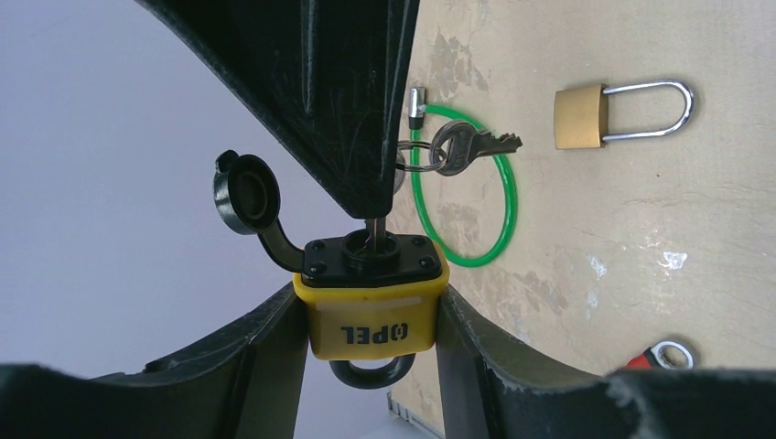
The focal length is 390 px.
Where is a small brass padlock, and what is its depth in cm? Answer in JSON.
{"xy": [583, 101], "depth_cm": 35.6}
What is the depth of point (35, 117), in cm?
51.8
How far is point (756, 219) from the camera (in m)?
0.28
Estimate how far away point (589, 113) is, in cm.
35.3
